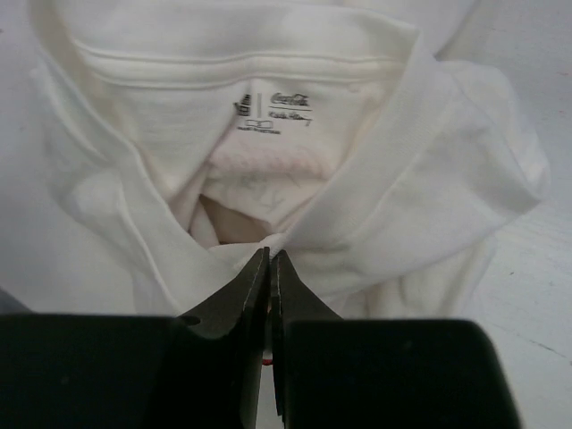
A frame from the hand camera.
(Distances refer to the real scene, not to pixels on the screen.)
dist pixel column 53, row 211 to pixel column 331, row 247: 25.1 centimeters
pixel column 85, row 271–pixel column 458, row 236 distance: 26.5 centimeters
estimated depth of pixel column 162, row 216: 16.8 centimeters
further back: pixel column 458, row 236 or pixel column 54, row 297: pixel column 54, row 297
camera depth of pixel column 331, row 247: 15.6 centimeters
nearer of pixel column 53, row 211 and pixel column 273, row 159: pixel column 273, row 159
